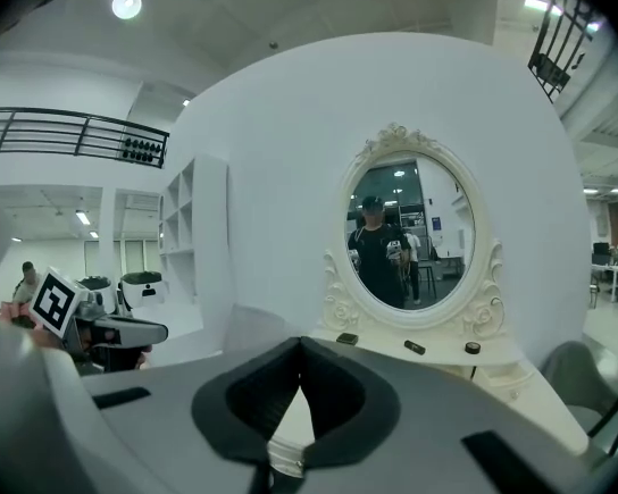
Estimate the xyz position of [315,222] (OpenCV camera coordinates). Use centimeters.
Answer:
(2.7, -10.8, 73.9)

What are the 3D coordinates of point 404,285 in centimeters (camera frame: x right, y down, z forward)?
(34.4, 13.5, 56.4)

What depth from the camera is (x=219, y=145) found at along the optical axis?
1.223m

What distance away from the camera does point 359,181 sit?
62.8 cm

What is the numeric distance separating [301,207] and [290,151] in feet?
1.035

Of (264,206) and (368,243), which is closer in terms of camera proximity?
(368,243)

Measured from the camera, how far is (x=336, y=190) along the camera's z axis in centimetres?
66.2

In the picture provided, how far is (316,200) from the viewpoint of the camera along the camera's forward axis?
0.737 meters

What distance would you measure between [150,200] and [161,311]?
2.562 metres

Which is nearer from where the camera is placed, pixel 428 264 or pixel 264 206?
pixel 428 264

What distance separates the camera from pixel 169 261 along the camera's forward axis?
4.202 ft

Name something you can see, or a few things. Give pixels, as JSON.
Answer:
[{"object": "knob", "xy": [299, 462]}, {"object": "mirror", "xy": [410, 235]}]

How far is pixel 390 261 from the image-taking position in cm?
59.2

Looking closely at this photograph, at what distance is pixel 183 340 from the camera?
2.497 ft

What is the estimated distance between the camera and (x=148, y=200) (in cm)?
238.1

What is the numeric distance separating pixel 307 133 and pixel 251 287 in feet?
2.925

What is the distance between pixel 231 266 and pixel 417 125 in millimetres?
1238

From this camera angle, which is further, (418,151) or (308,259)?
(308,259)
